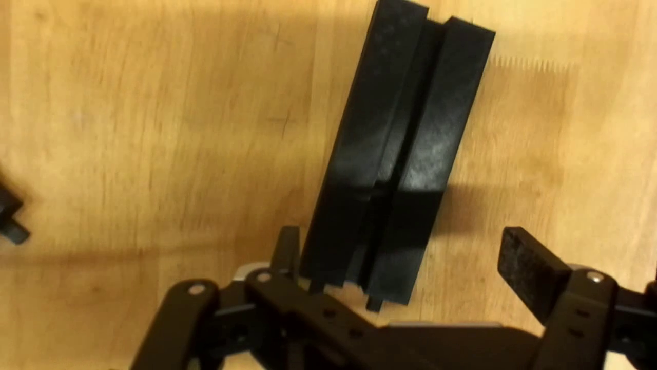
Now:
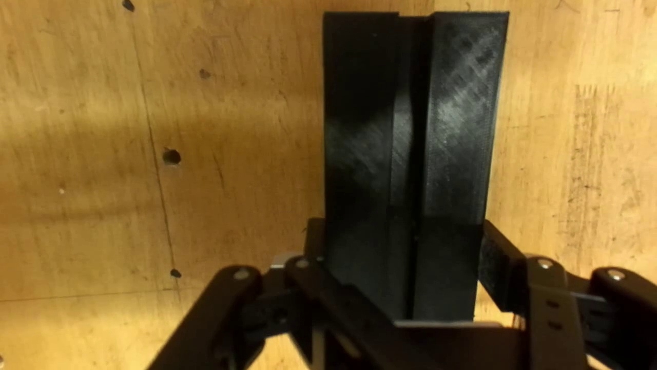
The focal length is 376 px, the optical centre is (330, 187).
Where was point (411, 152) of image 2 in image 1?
moved
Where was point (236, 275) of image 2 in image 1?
on the gripper
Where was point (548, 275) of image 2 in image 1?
on the gripper
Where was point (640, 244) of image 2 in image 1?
out of view
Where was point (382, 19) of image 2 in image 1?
moved
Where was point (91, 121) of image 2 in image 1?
out of view
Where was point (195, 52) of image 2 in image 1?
out of view
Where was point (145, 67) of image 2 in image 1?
out of view
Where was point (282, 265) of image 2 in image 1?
on the gripper
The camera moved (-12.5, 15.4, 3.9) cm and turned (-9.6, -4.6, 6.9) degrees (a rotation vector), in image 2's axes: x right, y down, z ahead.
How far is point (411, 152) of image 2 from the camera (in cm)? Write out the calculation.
Same point in image 1: it moved, so can't triangulate
Depth ~ 14.6 cm
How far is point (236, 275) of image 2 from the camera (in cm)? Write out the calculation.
Same point in image 1: it moves with the camera, so can't triangulate
Depth ~ 11.2 cm
